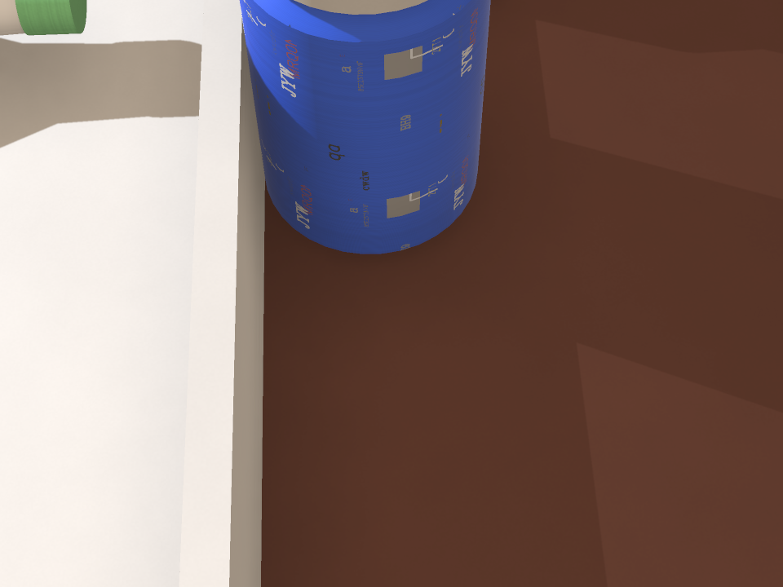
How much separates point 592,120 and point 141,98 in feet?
0.496

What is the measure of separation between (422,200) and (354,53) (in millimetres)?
72

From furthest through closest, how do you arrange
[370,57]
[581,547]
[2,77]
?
[2,77] → [581,547] → [370,57]

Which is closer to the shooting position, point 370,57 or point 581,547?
point 370,57

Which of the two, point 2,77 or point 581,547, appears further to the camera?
point 2,77

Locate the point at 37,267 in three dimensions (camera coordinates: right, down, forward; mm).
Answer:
(-110, -8, 428)

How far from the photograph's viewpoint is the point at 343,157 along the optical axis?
0.385m

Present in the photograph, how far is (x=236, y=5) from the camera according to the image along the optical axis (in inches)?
15.25

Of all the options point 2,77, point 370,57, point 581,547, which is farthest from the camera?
point 2,77

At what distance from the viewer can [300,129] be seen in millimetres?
382

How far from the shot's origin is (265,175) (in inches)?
17.01

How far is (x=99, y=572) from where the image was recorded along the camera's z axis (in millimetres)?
375

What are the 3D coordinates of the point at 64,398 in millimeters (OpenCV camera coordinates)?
(-96, 31, 404)

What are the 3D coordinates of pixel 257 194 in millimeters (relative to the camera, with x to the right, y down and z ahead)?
(-40, -30, 415)

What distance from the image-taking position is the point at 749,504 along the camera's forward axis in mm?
388

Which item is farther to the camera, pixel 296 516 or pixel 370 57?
pixel 296 516

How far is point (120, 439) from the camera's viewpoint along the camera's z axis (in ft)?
1.301

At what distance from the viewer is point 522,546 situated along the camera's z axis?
0.382 metres

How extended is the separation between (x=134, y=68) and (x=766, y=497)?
0.249 metres

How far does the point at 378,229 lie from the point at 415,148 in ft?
0.123

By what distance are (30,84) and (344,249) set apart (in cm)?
12.9

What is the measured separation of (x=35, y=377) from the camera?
1.337ft

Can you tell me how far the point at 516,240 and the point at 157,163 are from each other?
11.9 cm
